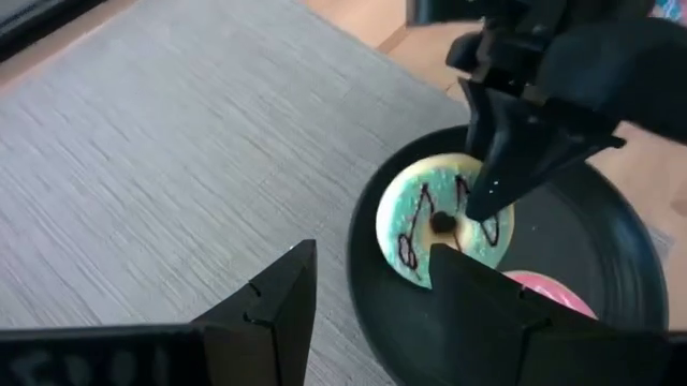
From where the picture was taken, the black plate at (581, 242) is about 24cm away.
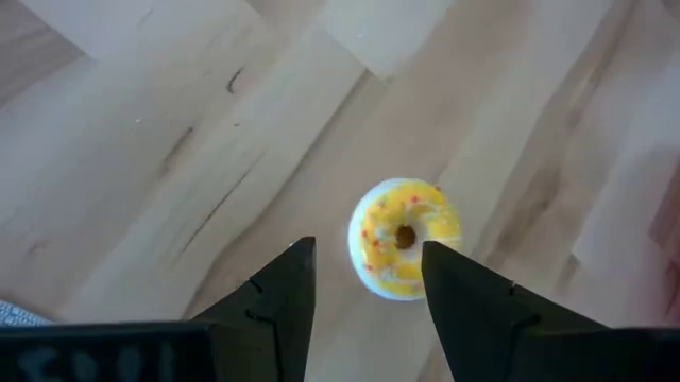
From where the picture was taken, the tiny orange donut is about 13cm away.
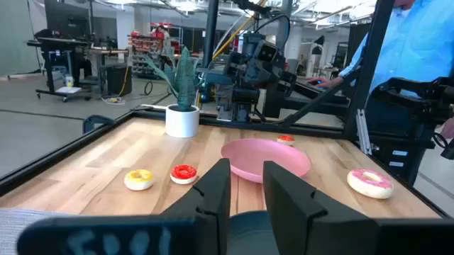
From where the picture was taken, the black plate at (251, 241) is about 28cm away.
